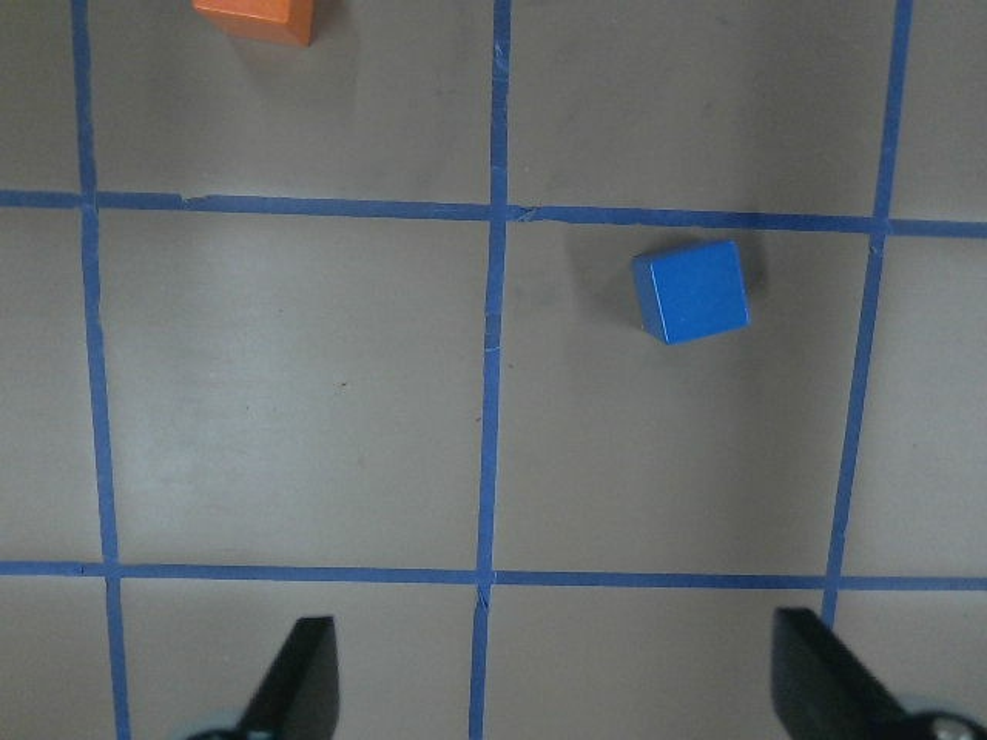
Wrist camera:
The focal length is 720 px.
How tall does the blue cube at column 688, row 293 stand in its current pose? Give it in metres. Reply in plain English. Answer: In this pose, the height of the blue cube at column 688, row 293 is 0.050 metres.
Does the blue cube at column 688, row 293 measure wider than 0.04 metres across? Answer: yes
